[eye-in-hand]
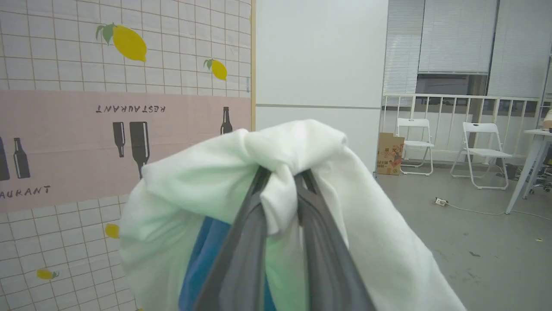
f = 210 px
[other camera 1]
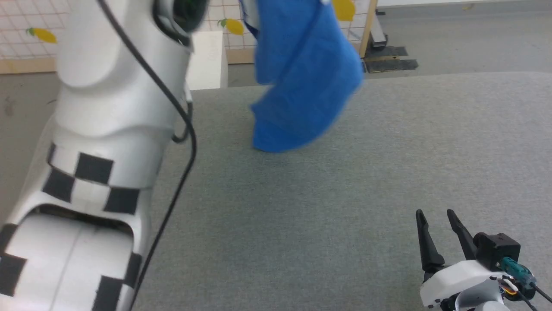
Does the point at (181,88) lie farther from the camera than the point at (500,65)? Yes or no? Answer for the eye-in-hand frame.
No.

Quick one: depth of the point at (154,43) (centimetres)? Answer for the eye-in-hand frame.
From the lens, the point at (154,43) is about 44.5 cm away.

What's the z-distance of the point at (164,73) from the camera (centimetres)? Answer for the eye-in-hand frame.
The scene depth at the point at (164,73) is 46.3 cm.

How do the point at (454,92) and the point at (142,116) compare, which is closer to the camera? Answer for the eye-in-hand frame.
Of the point at (454,92) and the point at (142,116), the shallower in depth is the point at (142,116).

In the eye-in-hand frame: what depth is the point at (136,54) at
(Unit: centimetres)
The picture puts the point at (136,54) at a depth of 43.2 cm.

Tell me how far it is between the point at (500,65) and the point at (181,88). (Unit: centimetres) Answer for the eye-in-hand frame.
The actual distance between the point at (500,65) and the point at (181,88) is close to 384.4 cm.

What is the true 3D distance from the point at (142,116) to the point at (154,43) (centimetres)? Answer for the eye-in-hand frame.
Going straight from the point at (142,116) to the point at (154,43) covers 15.8 cm.

